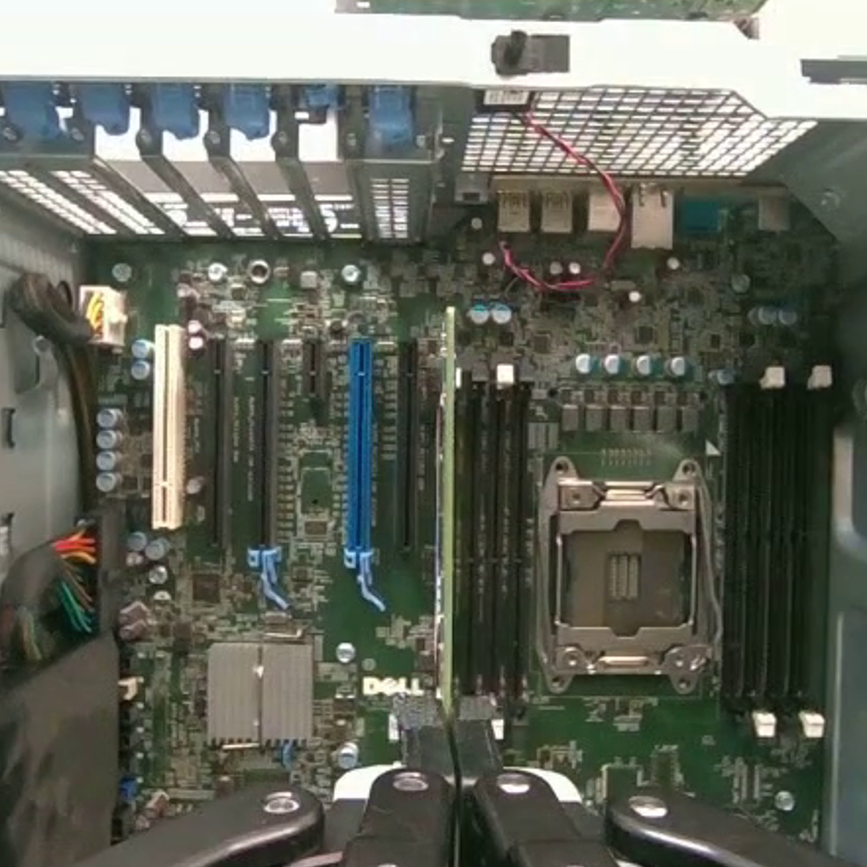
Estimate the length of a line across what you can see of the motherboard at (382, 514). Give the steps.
Actual size ~ 29.8 cm
Edges: (128, 512), (812, 518)
Size in pixels = sqrt((812 - 128)**2 + (518 - 512)**2) = 684 px
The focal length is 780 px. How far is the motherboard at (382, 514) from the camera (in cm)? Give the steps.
Depth = focal length * actual size / size in pixels = 780 * 29.8 / 684 = 34.0 cm
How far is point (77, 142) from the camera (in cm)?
22.9
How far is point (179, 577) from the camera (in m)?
0.338
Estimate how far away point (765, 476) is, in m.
0.336
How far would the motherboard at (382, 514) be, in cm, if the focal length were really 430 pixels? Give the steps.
Depth = focal length * actual size / size in pixels = 430 * 29.8 / 684 = 18.7 cm
